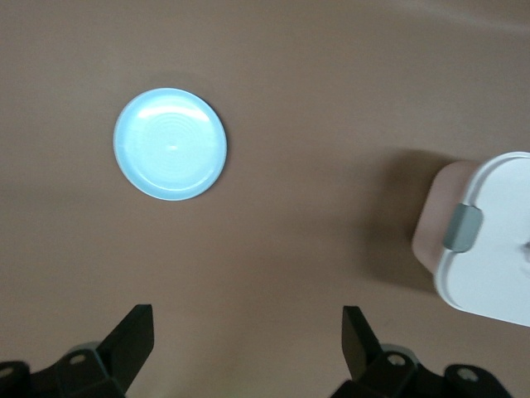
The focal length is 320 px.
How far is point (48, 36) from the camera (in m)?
0.512
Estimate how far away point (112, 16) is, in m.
0.508
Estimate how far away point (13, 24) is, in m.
0.507
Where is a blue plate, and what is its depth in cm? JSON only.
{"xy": [171, 143], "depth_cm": 54.7}
